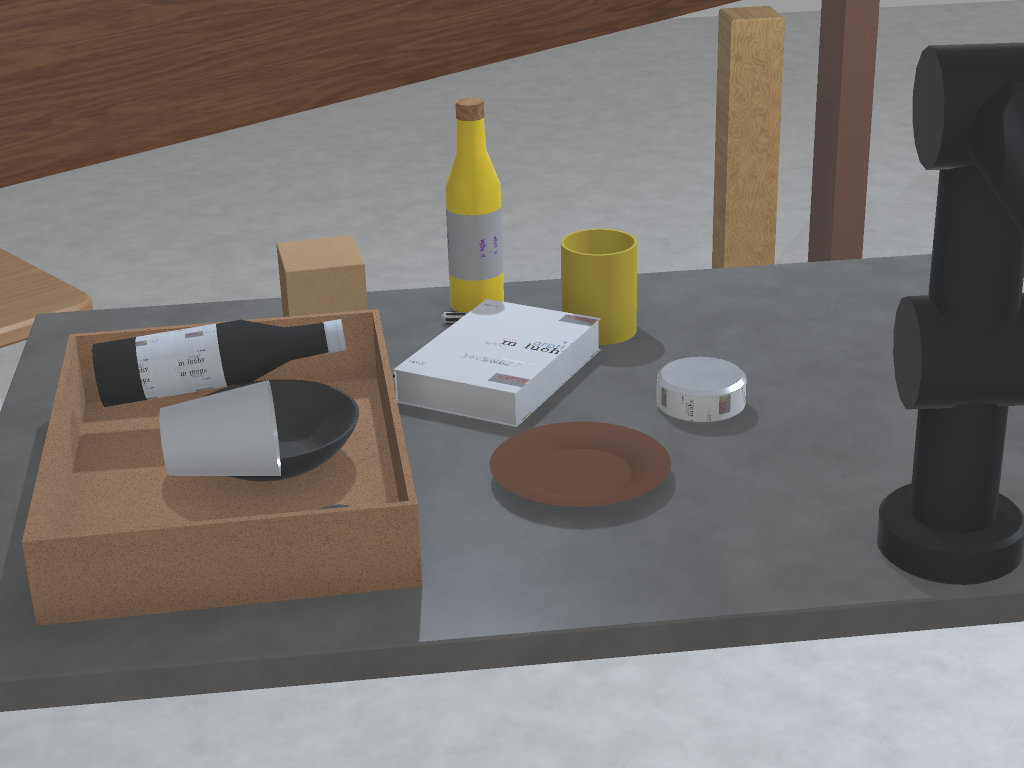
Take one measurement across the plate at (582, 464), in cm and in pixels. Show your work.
Physical span: about 15.9 cm
Opposite edges: (490, 464), (670, 464)
Span in the image = 670 - 490 = 180 px
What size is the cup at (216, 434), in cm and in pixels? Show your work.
Physical span: about 9.5 cm
Opposite edges: (161, 442), (276, 427)
Span in the image = sqrt((276 - 161)^2 + (442 - 427)^2) = 116 px
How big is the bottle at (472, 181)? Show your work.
Physical span: about 22.6 cm
Opposite edges: (469, 98), (477, 305)
Span in the image = sqrt((477 - 469)^2 + (305 - 98)^2) = 207 px
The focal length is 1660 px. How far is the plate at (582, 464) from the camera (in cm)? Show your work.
Distance from the camera = focal length * physical span / span in the image = 1660 * 15.9 / 180 = 146.6 cm
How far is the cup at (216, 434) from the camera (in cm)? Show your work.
Distance from the camera = focal length * physical span / span in the image = 1660 * 9.5 / 116 = 135.9 cm
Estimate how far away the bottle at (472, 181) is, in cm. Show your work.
Distance from the camera = focal length * physical span / span in the image = 1660 * 22.6 / 207 = 181.2 cm
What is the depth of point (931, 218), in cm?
406.4
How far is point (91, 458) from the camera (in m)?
1.530
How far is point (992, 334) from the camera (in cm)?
123.5
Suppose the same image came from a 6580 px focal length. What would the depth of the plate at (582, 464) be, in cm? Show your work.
Distance from the camera = focal length * physical span / span in the image = 6580 * 15.9 / 180 = 581.2 cm
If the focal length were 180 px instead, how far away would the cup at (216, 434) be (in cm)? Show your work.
Distance from the camera = focal length * physical span / span in the image = 180 * 9.5 / 116 = 14.7 cm
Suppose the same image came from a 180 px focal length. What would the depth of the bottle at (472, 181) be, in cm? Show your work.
Distance from the camera = focal length * physical span / span in the image = 180 * 22.6 / 207 = 19.7 cm
